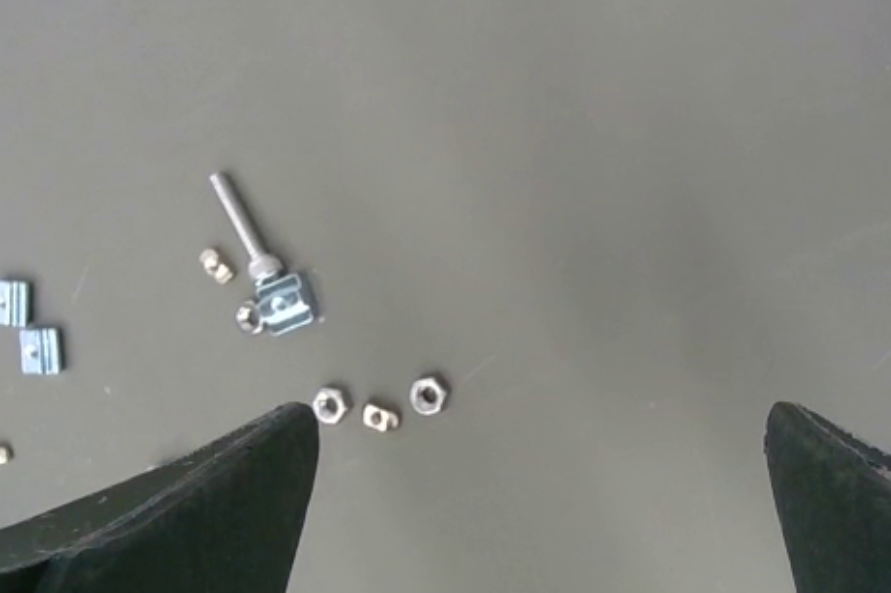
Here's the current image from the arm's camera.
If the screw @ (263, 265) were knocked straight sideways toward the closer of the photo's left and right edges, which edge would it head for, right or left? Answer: Left
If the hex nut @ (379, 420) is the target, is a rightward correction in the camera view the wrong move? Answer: Yes
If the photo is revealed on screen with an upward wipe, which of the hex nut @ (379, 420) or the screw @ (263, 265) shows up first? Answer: The hex nut
